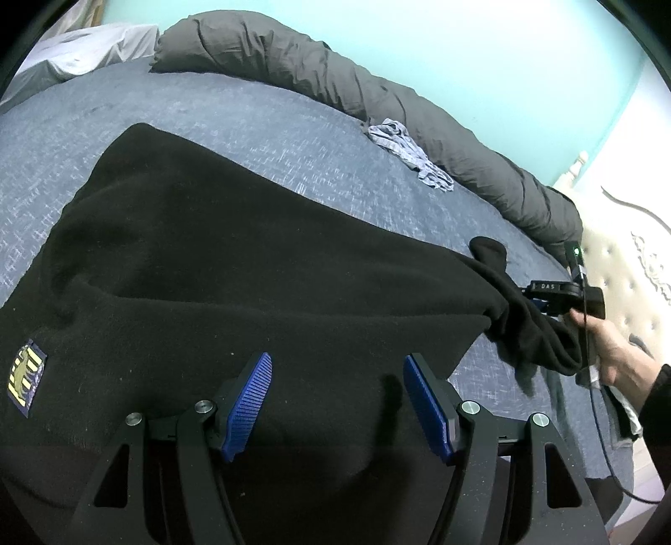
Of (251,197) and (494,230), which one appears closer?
(251,197)

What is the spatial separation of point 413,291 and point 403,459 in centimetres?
11.8

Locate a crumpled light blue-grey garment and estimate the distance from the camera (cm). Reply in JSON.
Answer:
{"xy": [403, 151], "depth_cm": 56.6}

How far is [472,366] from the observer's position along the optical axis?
215 millimetres

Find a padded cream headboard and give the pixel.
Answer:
(629, 273)

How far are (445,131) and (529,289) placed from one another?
61.3cm

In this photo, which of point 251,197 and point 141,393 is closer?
point 141,393

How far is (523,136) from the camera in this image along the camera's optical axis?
2.746 ft

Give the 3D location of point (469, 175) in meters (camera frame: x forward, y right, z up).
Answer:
(0.698, 0.432, 0.355)

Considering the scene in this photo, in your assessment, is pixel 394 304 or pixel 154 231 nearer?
pixel 154 231

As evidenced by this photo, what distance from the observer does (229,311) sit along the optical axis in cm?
12.2

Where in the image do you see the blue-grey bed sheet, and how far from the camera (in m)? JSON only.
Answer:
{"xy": [260, 122], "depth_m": 0.352}

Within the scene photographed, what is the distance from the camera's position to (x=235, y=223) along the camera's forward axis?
0.507ft

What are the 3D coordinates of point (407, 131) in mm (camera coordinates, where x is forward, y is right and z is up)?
(623, 203, 439)

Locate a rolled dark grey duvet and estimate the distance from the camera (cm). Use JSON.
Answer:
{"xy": [336, 71], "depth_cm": 54.5}

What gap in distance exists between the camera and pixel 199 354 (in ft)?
0.340

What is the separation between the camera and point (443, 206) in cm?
48.5

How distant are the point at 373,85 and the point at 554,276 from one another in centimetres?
89.5

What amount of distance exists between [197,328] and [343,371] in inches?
3.07

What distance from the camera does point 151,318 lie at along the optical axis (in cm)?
9.9

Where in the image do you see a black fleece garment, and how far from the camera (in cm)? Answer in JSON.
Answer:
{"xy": [235, 260], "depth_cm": 14.6}

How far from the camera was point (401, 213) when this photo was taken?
0.349 metres
